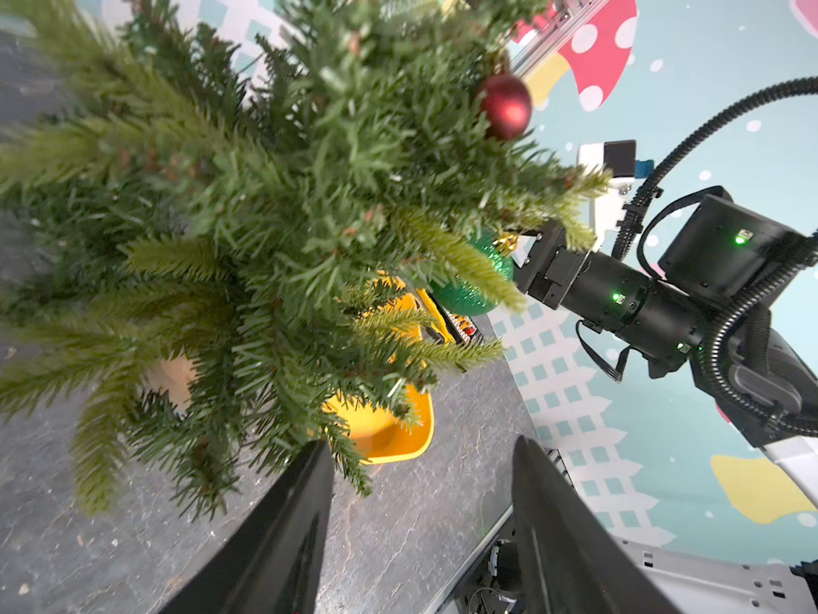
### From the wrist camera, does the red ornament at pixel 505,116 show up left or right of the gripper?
right

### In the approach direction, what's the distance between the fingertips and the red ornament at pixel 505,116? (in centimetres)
9.4 cm

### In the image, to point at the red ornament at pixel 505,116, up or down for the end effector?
up

